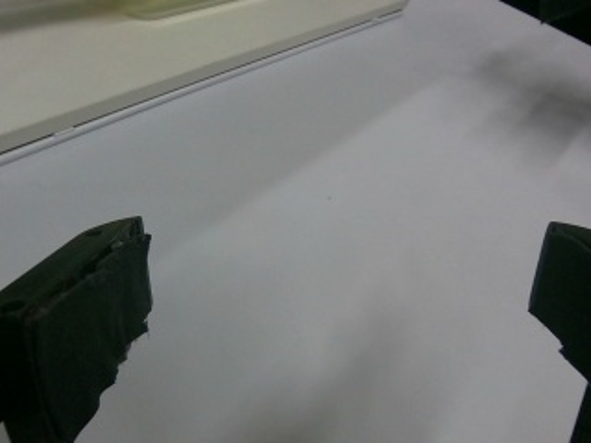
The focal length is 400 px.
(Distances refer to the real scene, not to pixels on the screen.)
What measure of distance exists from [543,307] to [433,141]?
19.9 cm

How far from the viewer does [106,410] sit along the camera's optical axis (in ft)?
0.43

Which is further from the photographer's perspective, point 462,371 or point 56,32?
point 56,32

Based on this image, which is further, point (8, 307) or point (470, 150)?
point (470, 150)

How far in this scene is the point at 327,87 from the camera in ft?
0.92

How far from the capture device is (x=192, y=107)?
0.24 meters

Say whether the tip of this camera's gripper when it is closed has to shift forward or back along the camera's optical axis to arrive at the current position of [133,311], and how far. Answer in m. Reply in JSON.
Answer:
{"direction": "back", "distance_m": 0.032}

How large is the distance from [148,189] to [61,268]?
0.13 meters

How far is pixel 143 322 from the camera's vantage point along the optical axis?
84mm

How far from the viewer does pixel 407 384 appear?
15.6 cm

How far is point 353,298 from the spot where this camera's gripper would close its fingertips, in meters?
0.07

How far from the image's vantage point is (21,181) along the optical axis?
180mm

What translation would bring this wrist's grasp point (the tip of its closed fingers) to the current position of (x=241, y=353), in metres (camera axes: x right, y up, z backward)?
(-0.032, -0.042, -0.038)

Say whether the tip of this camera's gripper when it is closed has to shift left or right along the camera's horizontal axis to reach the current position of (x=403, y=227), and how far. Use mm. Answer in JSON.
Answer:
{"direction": "right", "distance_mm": 45}

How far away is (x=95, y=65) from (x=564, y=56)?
0.45m

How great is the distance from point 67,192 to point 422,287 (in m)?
0.17

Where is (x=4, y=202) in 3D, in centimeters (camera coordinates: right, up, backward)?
(-12.4, 0.8, -17.2)

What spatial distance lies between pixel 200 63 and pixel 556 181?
0.25 metres

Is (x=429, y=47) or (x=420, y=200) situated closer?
(x=420, y=200)

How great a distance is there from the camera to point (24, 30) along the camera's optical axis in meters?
0.23

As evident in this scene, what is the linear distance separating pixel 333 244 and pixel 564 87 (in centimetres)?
32.0

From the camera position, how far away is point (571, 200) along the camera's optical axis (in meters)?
0.26

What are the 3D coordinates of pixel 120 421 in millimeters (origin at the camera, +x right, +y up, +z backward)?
(-56, -65, -129)

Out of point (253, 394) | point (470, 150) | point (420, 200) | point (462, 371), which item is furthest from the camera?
point (470, 150)

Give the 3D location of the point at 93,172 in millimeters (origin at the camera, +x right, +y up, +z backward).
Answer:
(-96, 23, -192)

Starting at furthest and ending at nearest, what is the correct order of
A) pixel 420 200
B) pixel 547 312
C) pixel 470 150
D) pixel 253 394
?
pixel 470 150, pixel 420 200, pixel 253 394, pixel 547 312

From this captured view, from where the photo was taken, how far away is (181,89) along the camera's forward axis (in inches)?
9.41
